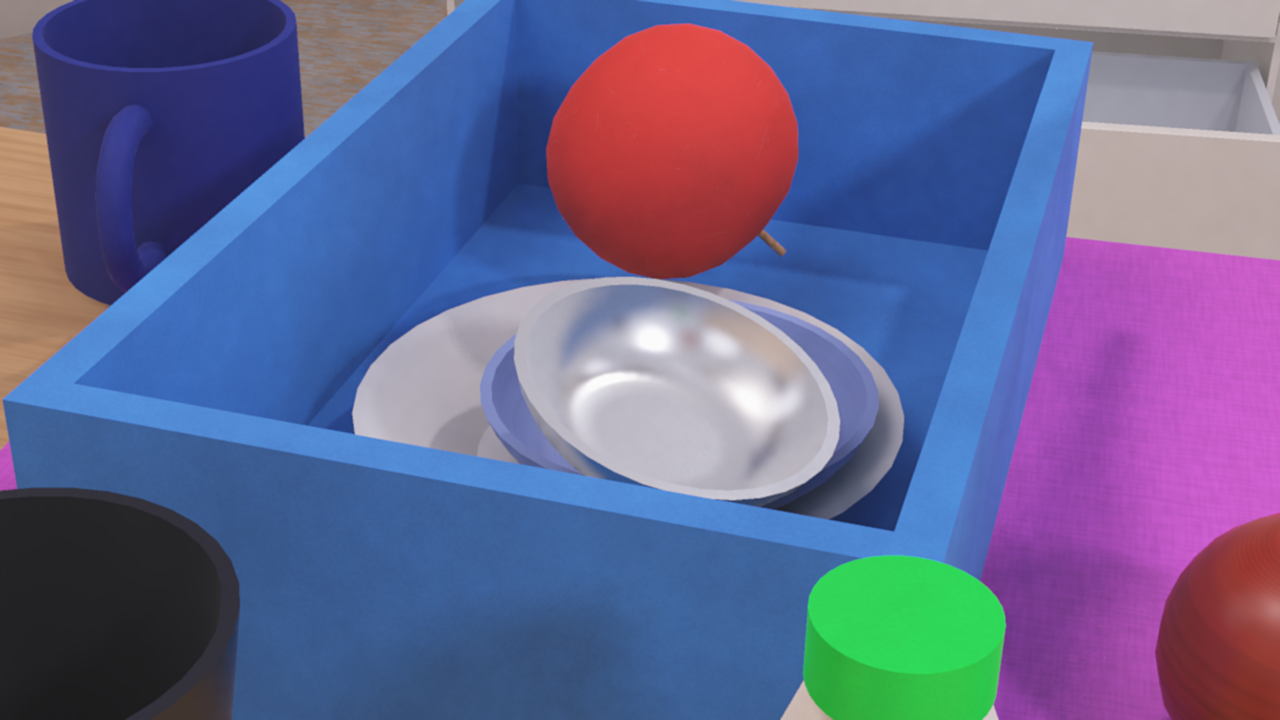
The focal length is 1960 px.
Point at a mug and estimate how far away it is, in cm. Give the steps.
Position in the image: (159, 123)
Endpoints: (49, 158), (303, 122)
Size in the image = √((303 - 49)² + (158 - 122)²) = 257 px
Physical size ≈ 7.8 cm
Depth = focal length × physical size / size in the image = 1960 × 7.8 / 257 = 59.5 cm
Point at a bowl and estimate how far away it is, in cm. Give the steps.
Position in the image: (674, 391)
Endpoints: (514, 358), (838, 416)
Size in the image = √((838 - 514)² + (416 - 358)²) = 329 px
Physical size ≈ 7.9 cm
Depth = focal length × physical size / size in the image = 1960 × 7.9 / 329 = 47.1 cm
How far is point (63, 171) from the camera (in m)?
0.599
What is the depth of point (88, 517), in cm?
36.4
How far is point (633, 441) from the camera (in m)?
0.469
